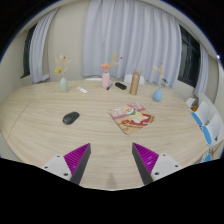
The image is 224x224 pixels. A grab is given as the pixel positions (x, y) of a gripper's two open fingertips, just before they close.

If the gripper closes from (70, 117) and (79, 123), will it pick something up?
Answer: No

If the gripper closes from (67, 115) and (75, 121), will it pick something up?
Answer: Yes

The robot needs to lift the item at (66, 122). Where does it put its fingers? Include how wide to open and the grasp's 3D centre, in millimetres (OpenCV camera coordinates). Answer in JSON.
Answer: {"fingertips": [[60, 122], [75, 123]], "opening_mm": 89, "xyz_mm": [-237, 61, 421]}

